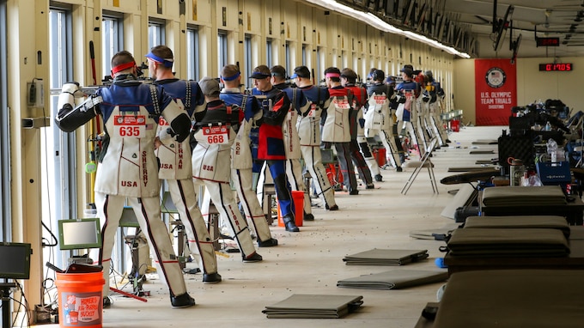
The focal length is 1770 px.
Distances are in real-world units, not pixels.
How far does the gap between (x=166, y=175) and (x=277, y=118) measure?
4987 mm

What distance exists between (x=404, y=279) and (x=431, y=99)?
33.7 meters

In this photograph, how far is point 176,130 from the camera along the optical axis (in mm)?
12332

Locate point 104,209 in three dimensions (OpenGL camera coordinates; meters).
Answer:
(-1.30, -0.31, -12.26)

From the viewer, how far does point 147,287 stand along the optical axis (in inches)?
560

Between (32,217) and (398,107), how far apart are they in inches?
1098

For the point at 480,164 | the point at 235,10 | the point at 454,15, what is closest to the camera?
the point at 235,10

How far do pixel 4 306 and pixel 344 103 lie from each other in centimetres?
1610

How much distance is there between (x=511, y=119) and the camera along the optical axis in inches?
1003

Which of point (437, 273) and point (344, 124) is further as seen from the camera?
point (344, 124)

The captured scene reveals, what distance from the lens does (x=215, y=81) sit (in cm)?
1585

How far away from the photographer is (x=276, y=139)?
744 inches

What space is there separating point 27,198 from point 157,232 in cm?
94

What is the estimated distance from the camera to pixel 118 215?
12444 millimetres

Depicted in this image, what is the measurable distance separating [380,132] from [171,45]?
14.4 m

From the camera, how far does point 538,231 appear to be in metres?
6.67

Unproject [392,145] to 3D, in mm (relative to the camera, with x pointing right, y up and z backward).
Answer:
(2006, 370, -35536)

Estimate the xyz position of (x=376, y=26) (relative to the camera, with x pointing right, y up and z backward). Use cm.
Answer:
(166, 270, -3475)

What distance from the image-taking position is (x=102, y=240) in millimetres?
12280

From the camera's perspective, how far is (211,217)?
17.0 meters

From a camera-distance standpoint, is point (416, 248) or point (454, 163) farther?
point (454, 163)

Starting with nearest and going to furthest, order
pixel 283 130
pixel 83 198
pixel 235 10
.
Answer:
pixel 83 198 < pixel 283 130 < pixel 235 10
